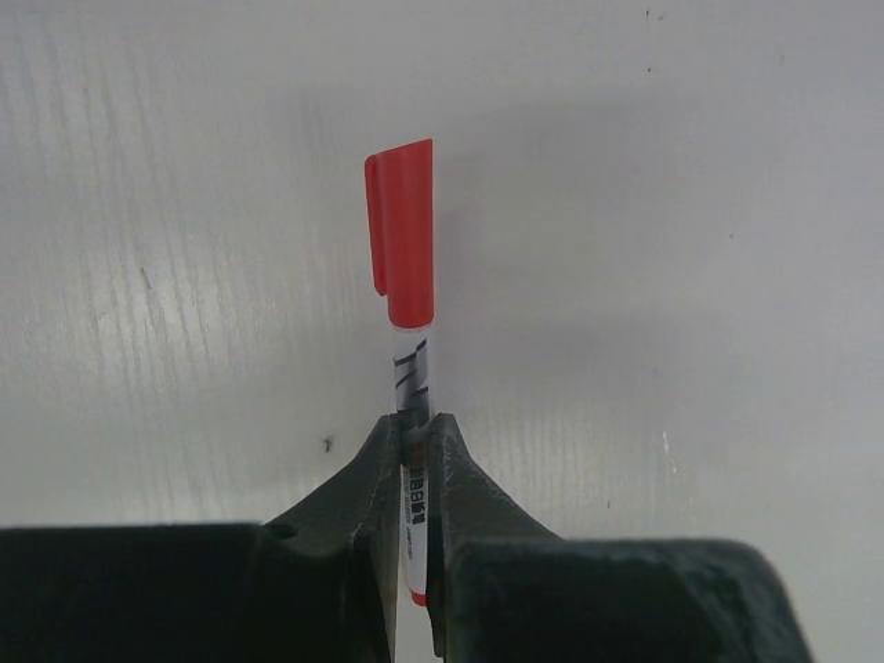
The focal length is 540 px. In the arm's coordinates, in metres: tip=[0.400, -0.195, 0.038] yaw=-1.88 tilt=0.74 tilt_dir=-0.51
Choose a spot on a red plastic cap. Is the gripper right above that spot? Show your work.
Red plastic cap: at (402, 228)
Spot straight below the gripper: (409, 408)
Gap right in the picture: about -0.008 m
Gap up in the picture: about 0.051 m
Picture right, in the arm's axes = (cos(yaw), sin(yaw)) = (cos(-1.88), sin(-1.88)) = (-0.304, -0.953)
Picture up, in the arm's axes = (-sin(yaw), cos(yaw)) = (0.953, -0.304)
Move = gap right * picture right + gap up * picture up = -0.008 * (-0.304, -0.953) + 0.051 * (0.953, -0.304) = (0.051, -0.008) m
Target = tip + move = (0.400, -0.195) + (0.051, -0.008) = (0.451, -0.203) m
Length of the move = sqrt(0.051^2 + (-0.008)^2) = 0.052 m
Lined up (within 0.02 m)? 0.052 >= 0.02, so no
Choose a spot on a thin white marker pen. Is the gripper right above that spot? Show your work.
Thin white marker pen: at (410, 376)
Spot straight below the gripper: (409, 408)
Gap right in the picture: about -0.004 m
Gap up in the picture: about 0.016 m
Picture right, in the arm's axes = (cos(yaw), sin(yaw)) = (cos(-1.88), sin(-1.88)) = (-0.304, -0.953)
Picture up, in the arm's axes = (-sin(yaw), cos(yaw)) = (0.953, -0.304)
Move = gap right * picture right + gap up * picture up = -0.004 * (-0.304, -0.953) + 0.016 * (0.953, -0.304) = (0.016, -0.001) m
Target = tip + move = (0.400, -0.195) + (0.016, -0.001) = (0.416, -0.196) m
Length of the move = sqrt(0.016^2 + (-0.001)^2) = 0.016 m
Lined up (within 0.02 m)? 0.016 < 0.02, so yes
